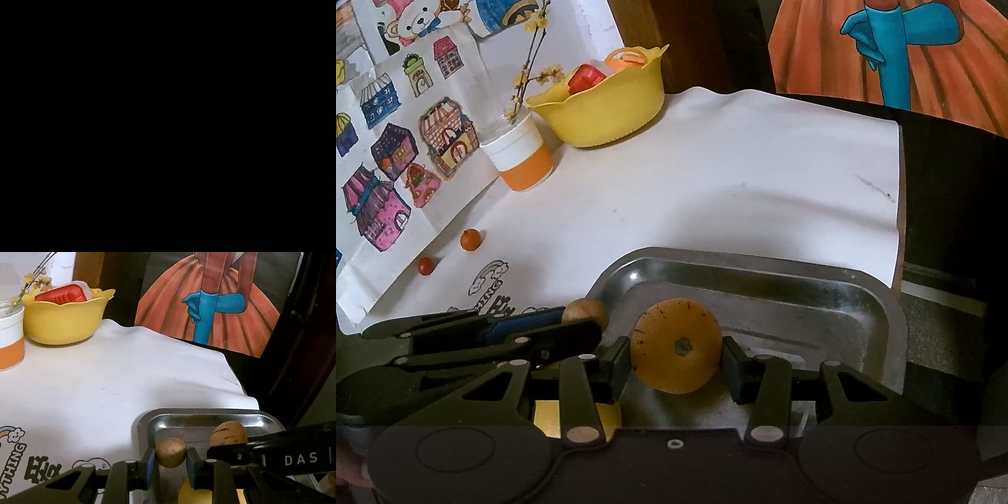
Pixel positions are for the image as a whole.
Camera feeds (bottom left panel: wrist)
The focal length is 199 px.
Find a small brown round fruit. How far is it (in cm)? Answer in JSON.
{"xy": [170, 452], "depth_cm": 15.7}
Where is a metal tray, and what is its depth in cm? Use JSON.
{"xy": [195, 414], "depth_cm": 24.5}
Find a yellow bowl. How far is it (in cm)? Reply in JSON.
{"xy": [65, 319], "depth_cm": 27.7}
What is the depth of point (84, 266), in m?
0.371
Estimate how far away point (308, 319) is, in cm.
68.1
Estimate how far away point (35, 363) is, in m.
0.273
